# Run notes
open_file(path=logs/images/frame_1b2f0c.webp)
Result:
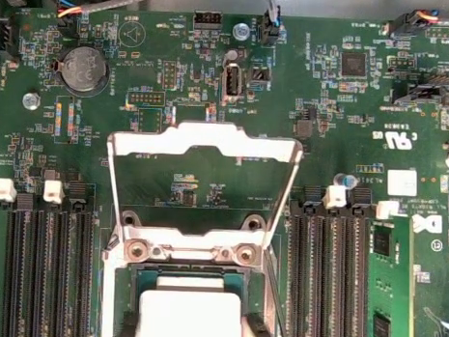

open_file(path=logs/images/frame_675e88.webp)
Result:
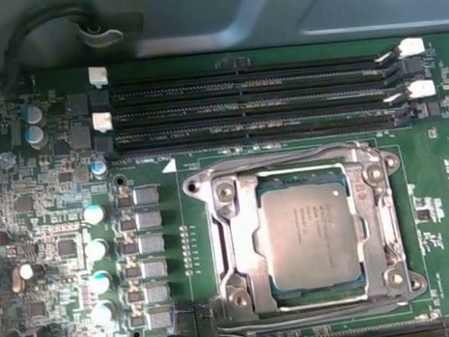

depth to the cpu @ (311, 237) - 0.16 metres
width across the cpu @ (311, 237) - 0.04 metres
